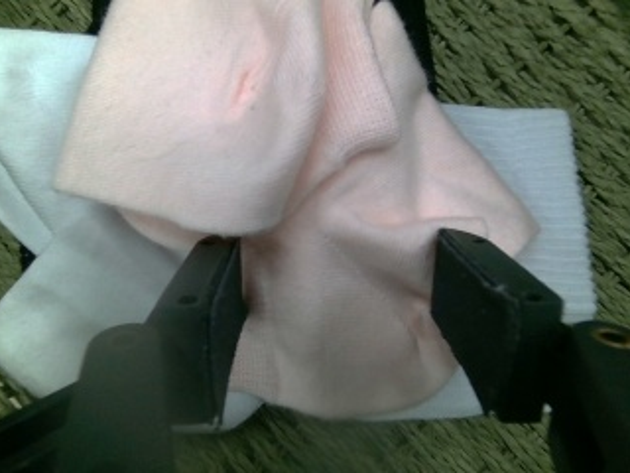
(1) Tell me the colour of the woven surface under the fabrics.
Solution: The woven surface is olive green.
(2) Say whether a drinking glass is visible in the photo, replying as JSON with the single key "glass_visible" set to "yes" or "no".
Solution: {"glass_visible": "no"}
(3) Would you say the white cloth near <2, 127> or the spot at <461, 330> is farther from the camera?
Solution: Between the white cloth near <2, 127> and the spot at <461, 330>, the object deeper in the scene is the white cloth near <2, 127>.
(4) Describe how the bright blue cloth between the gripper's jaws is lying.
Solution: It's pale pink, not bright blue; it's folded over.
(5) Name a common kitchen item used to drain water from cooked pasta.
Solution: A colander
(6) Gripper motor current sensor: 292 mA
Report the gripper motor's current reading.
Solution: The gripper motor current is 292 mA.
